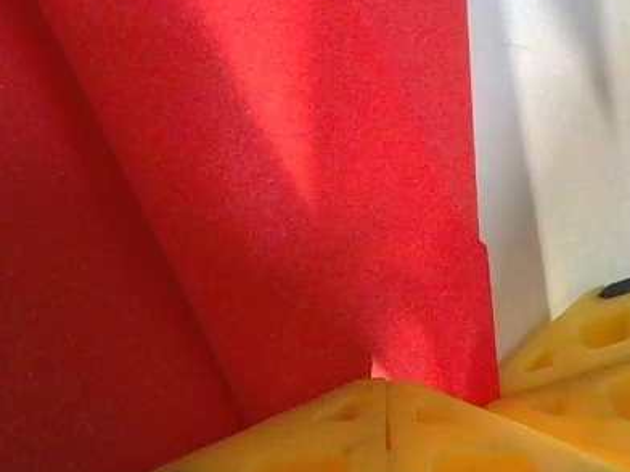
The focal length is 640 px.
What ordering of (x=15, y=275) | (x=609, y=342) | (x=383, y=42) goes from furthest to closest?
(x=609, y=342)
(x=383, y=42)
(x=15, y=275)

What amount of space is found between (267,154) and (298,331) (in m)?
0.023

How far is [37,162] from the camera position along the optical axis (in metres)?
0.065

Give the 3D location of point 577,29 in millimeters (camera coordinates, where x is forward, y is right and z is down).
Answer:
(126, 55, -43)

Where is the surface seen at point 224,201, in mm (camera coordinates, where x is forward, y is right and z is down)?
(73, -10, -4)

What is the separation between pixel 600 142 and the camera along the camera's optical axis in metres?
0.137

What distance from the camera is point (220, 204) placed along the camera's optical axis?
73 millimetres

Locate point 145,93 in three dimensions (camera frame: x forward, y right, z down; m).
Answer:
(0.066, -0.017, -0.015)

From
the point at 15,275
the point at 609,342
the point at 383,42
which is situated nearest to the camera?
the point at 15,275

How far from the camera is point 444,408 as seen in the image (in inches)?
3.22

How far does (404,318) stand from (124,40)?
0.054 m

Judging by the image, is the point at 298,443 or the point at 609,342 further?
the point at 609,342

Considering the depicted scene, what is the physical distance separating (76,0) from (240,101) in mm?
20

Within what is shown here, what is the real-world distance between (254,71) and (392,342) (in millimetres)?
44

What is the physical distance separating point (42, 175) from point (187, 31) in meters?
0.021

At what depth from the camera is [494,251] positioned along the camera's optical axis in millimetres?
116

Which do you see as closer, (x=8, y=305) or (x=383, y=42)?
(x=8, y=305)

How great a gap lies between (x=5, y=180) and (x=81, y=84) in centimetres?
1.2

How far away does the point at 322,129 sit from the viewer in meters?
0.080

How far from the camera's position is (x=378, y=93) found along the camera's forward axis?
3.37 inches

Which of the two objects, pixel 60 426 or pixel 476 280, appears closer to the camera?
pixel 60 426

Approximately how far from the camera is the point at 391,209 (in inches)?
3.53

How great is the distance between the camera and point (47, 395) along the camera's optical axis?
69 millimetres
